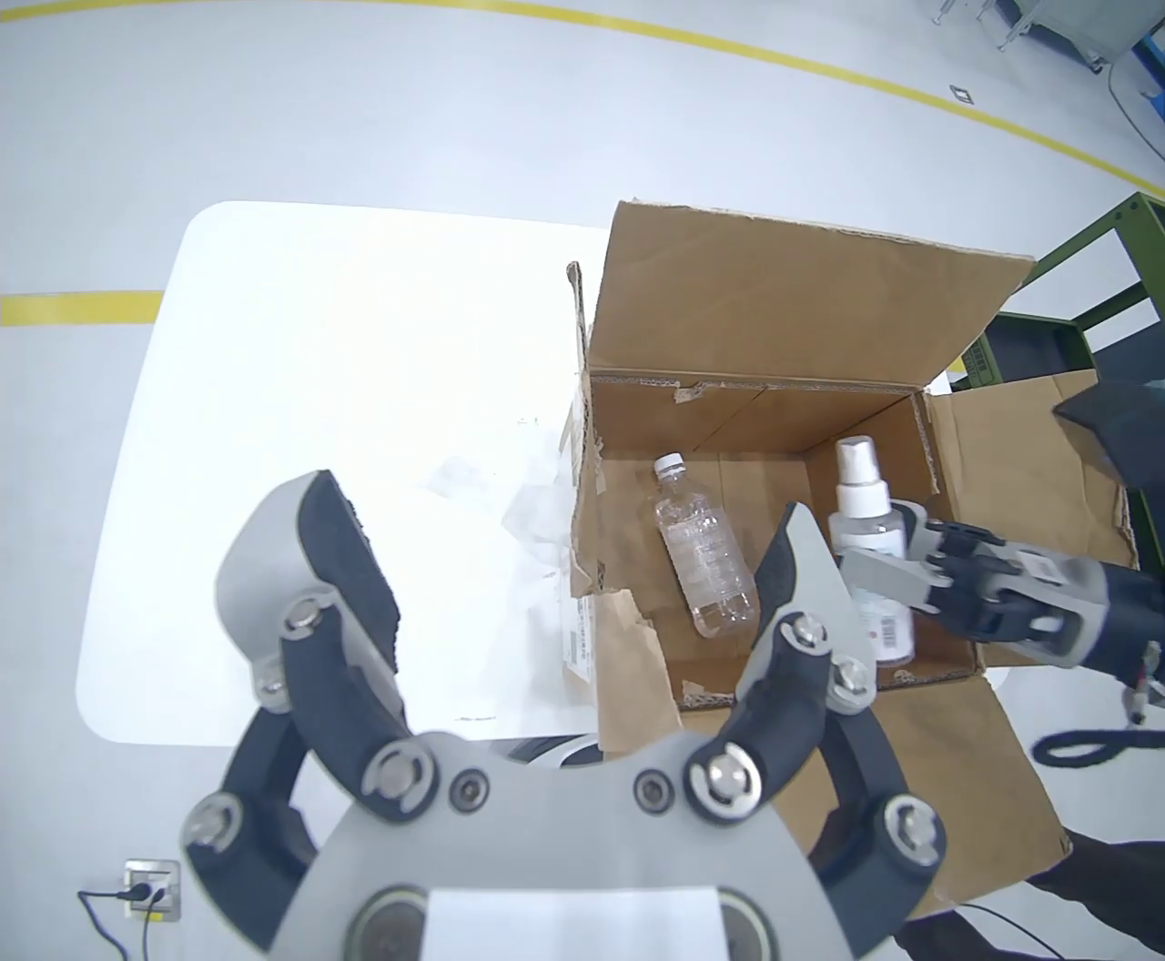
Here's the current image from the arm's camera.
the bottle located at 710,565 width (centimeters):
6
